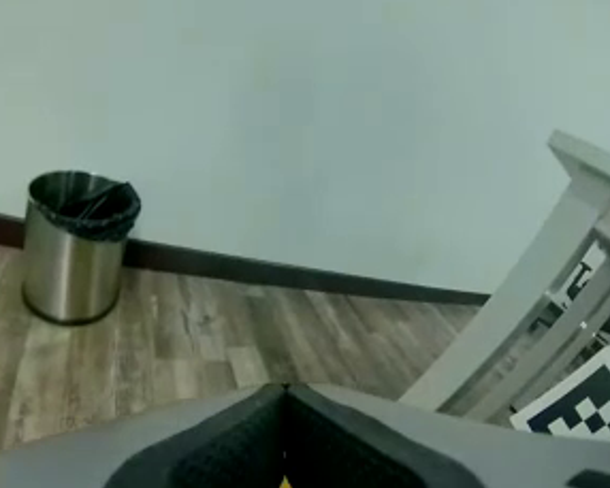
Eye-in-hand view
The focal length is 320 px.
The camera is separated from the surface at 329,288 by 134 cm.
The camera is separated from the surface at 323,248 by 121 cm.
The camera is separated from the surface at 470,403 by 114 cm.
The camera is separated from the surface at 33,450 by 5 cm.
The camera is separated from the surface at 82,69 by 58 cm.
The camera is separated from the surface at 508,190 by 152 cm.
